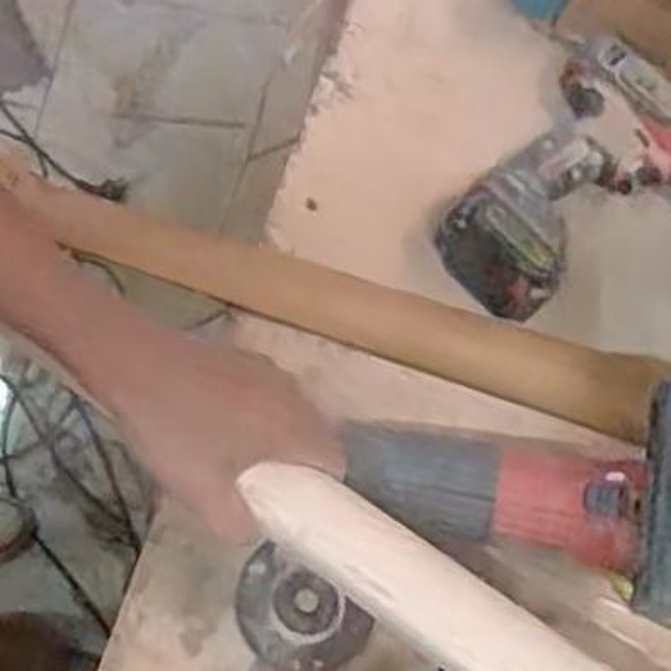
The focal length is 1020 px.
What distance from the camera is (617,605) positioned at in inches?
26.57

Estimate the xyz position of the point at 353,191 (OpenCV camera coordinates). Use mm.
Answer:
(11, -105, 750)

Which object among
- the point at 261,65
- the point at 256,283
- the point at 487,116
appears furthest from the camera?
the point at 261,65

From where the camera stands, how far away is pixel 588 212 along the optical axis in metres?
0.763

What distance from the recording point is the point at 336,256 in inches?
28.47

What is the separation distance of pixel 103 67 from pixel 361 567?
125.2cm

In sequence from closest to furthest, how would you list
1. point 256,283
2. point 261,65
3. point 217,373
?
point 217,373
point 256,283
point 261,65

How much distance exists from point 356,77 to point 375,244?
0.144 m

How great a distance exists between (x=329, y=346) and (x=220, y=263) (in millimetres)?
95

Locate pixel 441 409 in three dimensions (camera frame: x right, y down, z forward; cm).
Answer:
(7.3, 5.2, 72.7)

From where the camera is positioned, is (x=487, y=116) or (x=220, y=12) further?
(x=220, y=12)

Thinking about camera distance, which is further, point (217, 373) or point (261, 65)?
point (261, 65)

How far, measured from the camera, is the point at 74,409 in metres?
1.374

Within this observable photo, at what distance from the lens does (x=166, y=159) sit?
4.998 feet

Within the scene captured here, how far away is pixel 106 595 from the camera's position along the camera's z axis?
129.2cm

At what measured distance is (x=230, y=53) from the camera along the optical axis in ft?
5.208

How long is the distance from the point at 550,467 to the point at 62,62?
1159mm

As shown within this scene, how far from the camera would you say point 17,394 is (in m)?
1.371

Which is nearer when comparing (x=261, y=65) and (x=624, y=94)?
(x=624, y=94)

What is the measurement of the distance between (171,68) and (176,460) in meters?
1.205

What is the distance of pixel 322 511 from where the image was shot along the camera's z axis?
53.7 centimetres

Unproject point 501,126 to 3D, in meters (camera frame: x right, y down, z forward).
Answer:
(0.123, -0.157, 0.781)

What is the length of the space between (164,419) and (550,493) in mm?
243
